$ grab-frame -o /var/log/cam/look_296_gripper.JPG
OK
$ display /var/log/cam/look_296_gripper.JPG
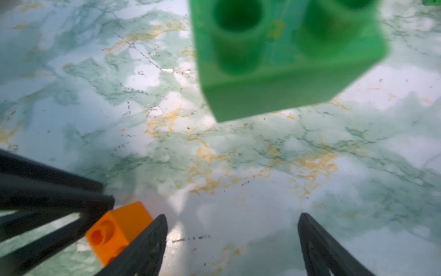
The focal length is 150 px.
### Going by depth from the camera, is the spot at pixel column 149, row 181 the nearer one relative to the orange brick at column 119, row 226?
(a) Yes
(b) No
b

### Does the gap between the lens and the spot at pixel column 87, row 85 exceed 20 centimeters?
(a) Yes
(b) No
b

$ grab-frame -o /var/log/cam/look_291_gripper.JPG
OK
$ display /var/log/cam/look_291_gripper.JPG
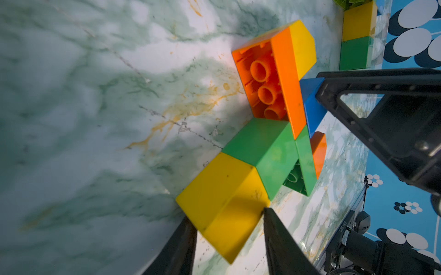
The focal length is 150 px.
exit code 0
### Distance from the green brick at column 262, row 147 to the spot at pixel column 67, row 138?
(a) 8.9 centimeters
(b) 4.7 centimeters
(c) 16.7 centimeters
a

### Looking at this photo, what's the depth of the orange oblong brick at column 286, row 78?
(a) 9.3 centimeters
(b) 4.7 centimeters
a

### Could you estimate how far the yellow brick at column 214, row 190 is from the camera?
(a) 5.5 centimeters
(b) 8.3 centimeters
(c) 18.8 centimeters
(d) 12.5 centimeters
b

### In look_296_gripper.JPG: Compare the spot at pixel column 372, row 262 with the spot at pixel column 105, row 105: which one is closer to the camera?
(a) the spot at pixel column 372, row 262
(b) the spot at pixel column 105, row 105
a

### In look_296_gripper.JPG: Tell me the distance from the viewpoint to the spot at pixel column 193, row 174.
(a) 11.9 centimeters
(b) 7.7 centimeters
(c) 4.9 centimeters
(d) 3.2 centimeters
a

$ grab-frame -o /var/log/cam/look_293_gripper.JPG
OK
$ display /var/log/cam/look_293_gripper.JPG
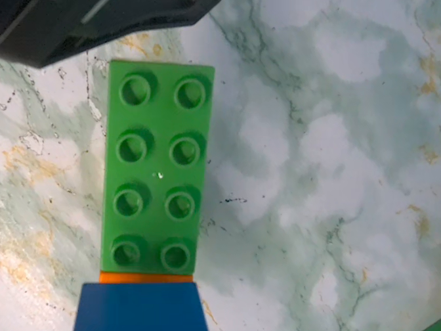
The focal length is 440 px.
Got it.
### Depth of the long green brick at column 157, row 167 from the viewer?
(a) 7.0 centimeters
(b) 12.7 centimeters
b

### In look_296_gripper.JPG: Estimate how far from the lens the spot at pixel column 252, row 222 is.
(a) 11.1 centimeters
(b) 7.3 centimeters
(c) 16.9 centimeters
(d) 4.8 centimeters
a

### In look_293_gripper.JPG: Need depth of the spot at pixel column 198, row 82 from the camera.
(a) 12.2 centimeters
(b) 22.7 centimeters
a

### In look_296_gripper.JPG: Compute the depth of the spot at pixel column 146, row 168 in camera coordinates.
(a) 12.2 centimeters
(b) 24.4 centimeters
a

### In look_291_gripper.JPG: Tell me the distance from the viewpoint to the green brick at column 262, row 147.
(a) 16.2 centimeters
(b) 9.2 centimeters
b

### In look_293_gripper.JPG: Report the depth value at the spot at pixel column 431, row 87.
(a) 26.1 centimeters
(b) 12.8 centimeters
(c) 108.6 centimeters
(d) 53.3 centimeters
a

